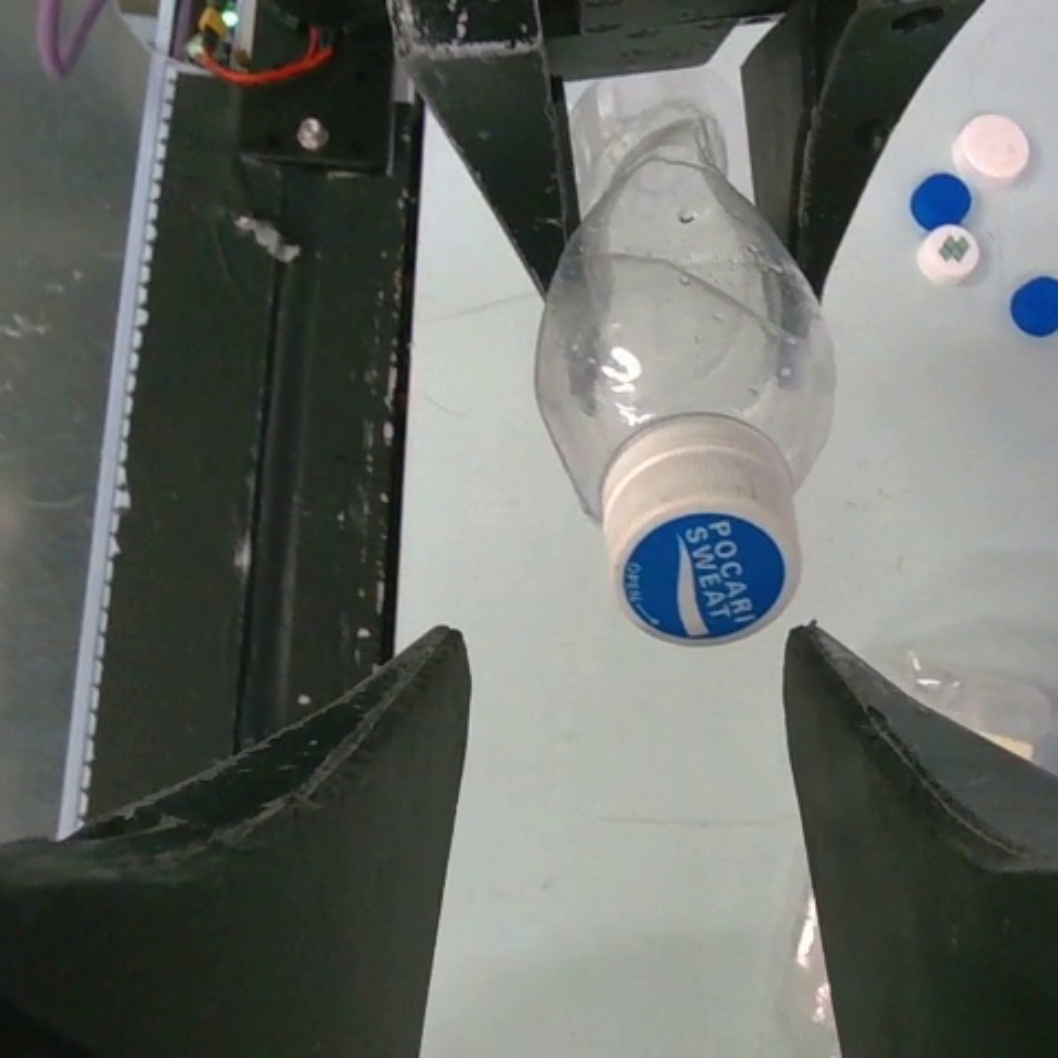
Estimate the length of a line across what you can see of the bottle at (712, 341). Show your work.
Physical size ≈ 5.5 cm
Edges: (541, 414), (815, 298)
Size in pixels = √((815 - 541)² + (414 - 298)²) = 298 px
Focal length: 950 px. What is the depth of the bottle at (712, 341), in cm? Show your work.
Distance from the camera = focal length × physical size / size in pixels = 950 × 5.5 / 298 = 17.5 cm
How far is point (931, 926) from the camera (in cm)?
7.3
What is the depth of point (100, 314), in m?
0.441
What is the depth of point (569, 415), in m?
0.171
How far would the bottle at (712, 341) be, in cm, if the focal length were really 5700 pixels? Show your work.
Distance from the camera = focal length × physical size / size in pixels = 5700 × 5.5 / 298 = 105.2 cm
